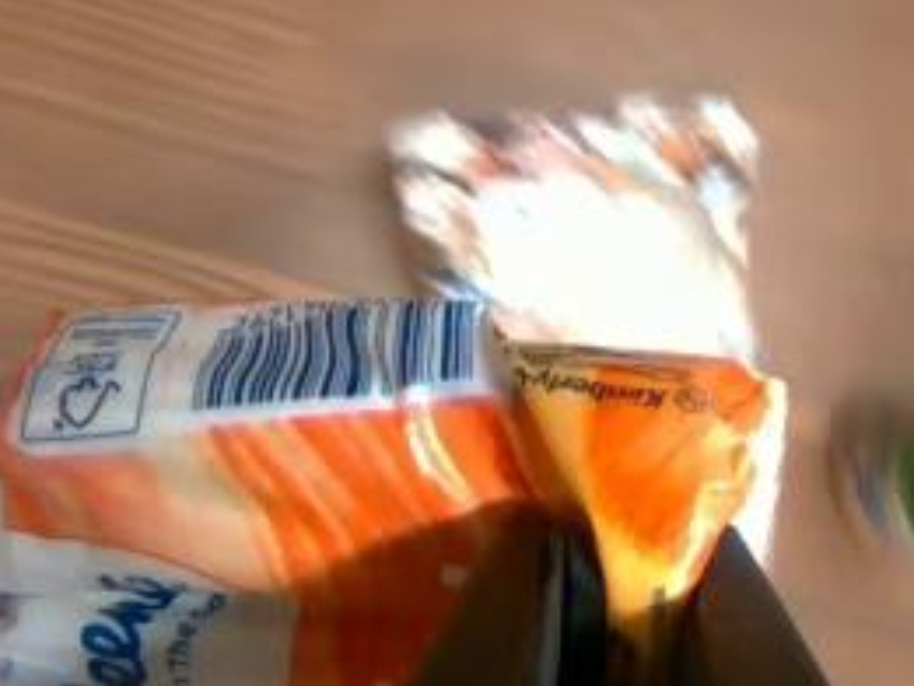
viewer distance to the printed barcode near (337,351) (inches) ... 3.9
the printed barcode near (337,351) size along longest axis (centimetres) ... 2.5
